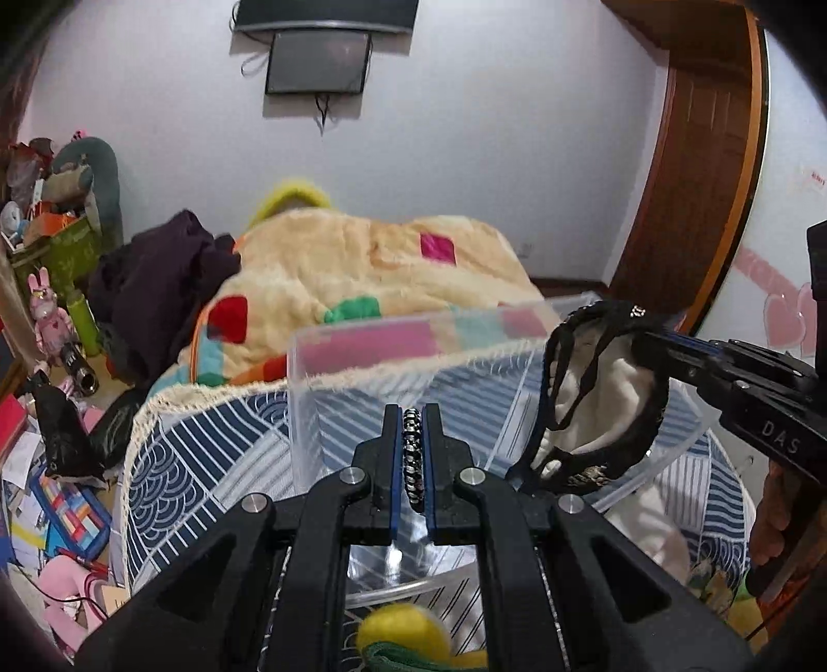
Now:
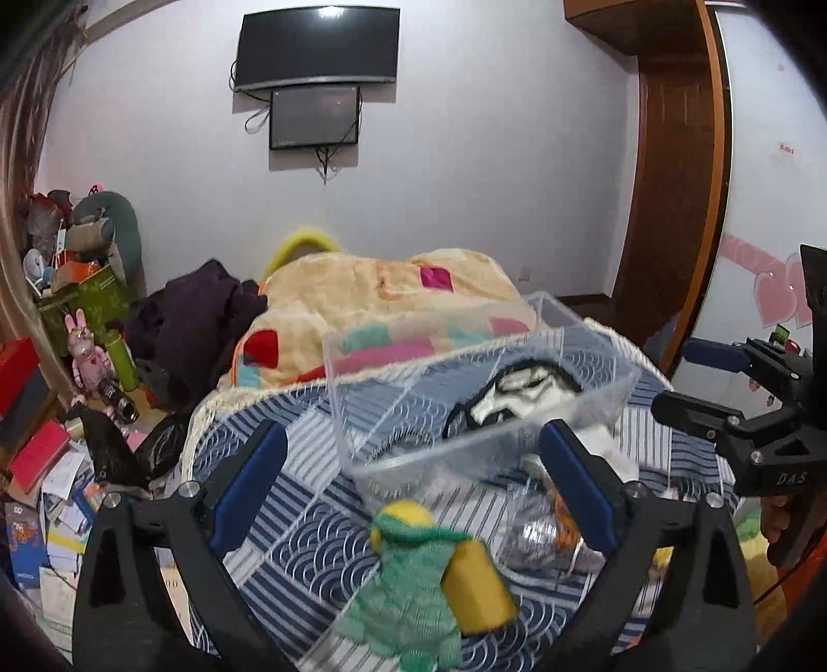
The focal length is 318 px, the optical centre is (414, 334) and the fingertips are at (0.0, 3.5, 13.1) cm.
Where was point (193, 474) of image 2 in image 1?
[129, 505]
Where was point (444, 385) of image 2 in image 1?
[456, 408]
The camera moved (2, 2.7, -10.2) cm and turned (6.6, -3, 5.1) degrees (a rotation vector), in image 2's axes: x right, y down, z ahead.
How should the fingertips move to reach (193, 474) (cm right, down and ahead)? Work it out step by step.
Same point in image 1: (129, 505)
Lens distortion: too large to triangulate
Estimated depth ≈ 24.0 cm
Right of the camera ≈ -22.2 cm
Down from the camera ≈ 14.1 cm
Offset = (right, down, depth) - fingertips = (-22.2, 14.1, 24.0) - (0.0, 3.5, 13.1) = (-22.2, 10.6, 10.9) cm
Would the fingertips close on that exact spot? no
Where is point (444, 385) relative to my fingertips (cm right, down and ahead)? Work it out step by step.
Same point in image 1: (456, 408)
Lens distortion: small
Corrected for the turn = (456, 408) rotated by (-6.6, 3, -5.1) degrees = (483, 444)
Disparity in y = 444 - 385 = 59 px
Pixels from centre = 444 - 334 = 110 px
Depth = (focal length * move down - pixels from centre * move ahead) / disparity = (318 * 2.7 - 110 * (-10.2)) / 59 = (858.6 - (-1122)) / 59 = 1980.6 / 59 = 33.6 cm
Right of the camera ≈ 3.3 cm
Down from the camera ≈ 5.5 cm
Offset = (right, down, depth) - fingertips = (3.3, 5.5, 33.6) - (0.0, 3.5, 13.1) = (3.3, 2.0, 20.5) cm
Would the fingertips close on that exact spot? no
